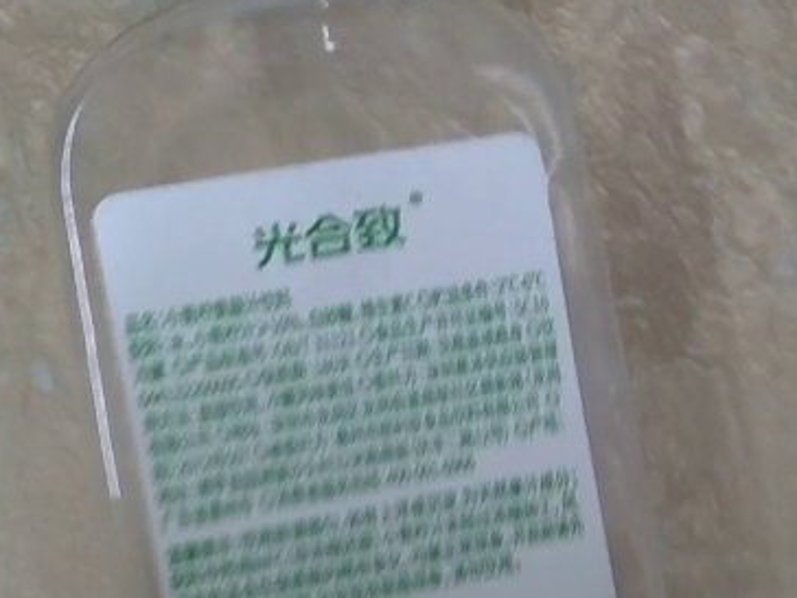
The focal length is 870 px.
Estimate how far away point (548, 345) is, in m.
0.103
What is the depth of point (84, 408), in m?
0.136
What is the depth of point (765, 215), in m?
0.149
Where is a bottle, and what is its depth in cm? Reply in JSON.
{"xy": [333, 222], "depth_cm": 9.8}
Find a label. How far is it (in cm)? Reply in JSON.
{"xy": [342, 331], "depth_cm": 10.0}
